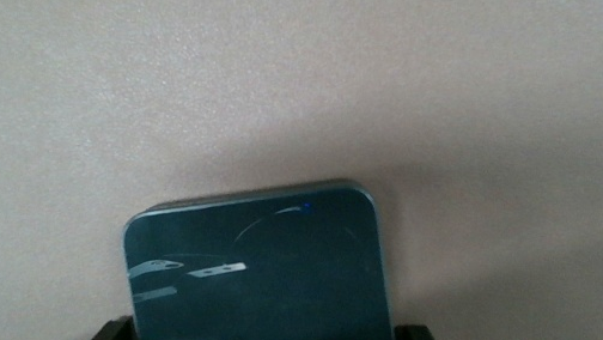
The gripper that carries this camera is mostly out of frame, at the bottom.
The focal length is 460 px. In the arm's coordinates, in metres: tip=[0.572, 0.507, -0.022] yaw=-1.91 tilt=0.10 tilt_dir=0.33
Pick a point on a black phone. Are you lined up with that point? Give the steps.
Black phone: at (256, 297)
Spot straight below the gripper: (270, 335)
Error right in the image ≈ 0.001 m
Error up in the image ≈ 0.024 m
Image right, in the arm's axes = (cos(yaw), sin(yaw)) = (cos(-1.91), sin(-1.91)) = (-0.333, -0.943)
Image up, in the arm's axes = (-sin(yaw), cos(yaw)) = (0.943, -0.333)
Move = error right × image right + error up × image up = 0.001 × (-0.333, -0.943) + 0.024 × (0.943, -0.333) = (0.022, -0.009) m
Target = tip + move = (0.572, 0.507) + (0.022, -0.009) = (0.594, 0.498) m
Length of the move = √(0.022² + (-0.009)²) = 0.024 m
Lined up (within 0.02 m)? 0.024 ≥ 0.02, so no
